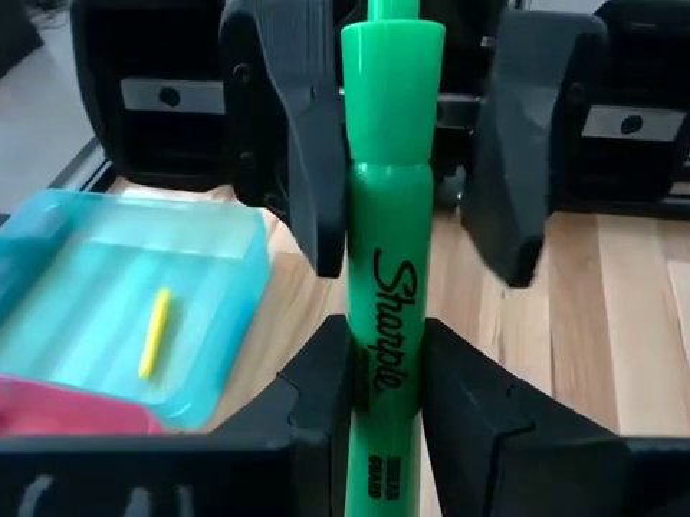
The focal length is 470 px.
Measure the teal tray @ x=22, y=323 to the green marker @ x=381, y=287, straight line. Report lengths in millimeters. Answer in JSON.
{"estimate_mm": 476}

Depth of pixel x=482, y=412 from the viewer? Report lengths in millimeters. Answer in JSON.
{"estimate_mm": 64}

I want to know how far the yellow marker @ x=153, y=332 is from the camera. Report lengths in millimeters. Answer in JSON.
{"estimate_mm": 406}

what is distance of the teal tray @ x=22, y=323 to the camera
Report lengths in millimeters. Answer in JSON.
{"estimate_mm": 440}

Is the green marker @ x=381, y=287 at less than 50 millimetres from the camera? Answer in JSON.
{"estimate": false}

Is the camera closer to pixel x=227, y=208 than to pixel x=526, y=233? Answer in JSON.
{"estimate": false}

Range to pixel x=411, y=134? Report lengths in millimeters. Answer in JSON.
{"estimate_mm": 80}

